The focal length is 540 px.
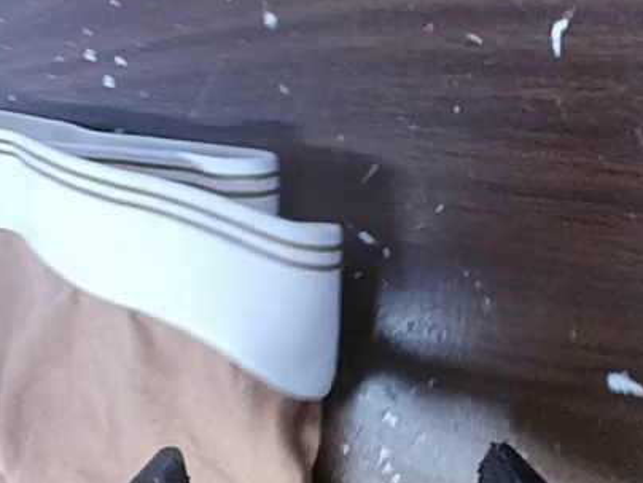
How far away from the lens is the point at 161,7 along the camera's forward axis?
0.125m

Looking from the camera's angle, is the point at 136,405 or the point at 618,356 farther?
the point at 136,405

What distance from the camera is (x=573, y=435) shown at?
0.100 metres

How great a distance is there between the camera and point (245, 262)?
0.105 metres

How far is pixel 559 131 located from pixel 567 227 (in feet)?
0.058

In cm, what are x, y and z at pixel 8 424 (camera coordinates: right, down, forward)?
(-11.9, 7.3, 17.7)

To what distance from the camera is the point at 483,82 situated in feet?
0.309

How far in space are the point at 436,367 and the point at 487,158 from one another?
4.5 centimetres

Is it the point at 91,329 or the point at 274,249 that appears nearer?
the point at 274,249

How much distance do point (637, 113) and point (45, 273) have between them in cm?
16.2

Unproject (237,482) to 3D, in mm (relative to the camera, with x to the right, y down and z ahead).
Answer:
(-22, 65, 136)

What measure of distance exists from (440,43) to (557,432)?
0.270 ft

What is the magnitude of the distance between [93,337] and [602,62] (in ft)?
0.477

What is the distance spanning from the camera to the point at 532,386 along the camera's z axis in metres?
0.102

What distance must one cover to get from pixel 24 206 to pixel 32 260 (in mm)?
20

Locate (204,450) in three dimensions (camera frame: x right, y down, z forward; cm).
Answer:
(-3.1, 5.7, 13.8)

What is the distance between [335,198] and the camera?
0.113 metres

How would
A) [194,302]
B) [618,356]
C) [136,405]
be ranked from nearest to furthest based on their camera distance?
[618,356] → [194,302] → [136,405]

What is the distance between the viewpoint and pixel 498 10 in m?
0.090

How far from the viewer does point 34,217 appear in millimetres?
143

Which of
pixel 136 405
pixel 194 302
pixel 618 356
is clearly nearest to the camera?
pixel 618 356

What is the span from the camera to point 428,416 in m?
0.114
